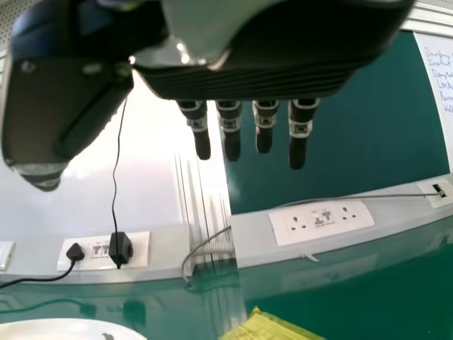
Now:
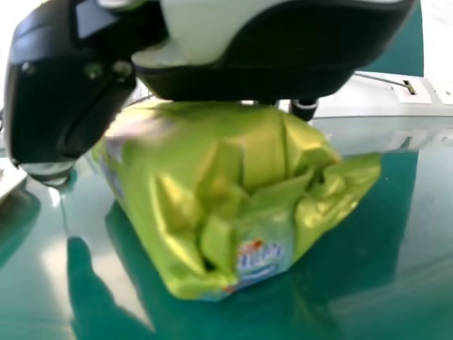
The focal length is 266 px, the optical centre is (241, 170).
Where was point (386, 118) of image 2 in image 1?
[423, 228]
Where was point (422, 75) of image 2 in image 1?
[448, 171]
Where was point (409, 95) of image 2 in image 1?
[440, 198]
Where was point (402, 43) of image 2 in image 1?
[426, 148]
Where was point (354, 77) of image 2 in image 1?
[390, 195]
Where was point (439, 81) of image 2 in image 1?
out of view
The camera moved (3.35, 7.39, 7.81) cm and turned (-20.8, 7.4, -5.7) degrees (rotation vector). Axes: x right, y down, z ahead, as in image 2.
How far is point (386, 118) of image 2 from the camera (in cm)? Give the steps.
Match in image 1: (423, 228)
Lens distortion: too large to triangulate
Depth by eye ~ 49.3 cm
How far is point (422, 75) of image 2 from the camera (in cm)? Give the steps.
Match in image 1: (448, 171)
Lens distortion: too large to triangulate
Depth by eye ~ 59.2 cm
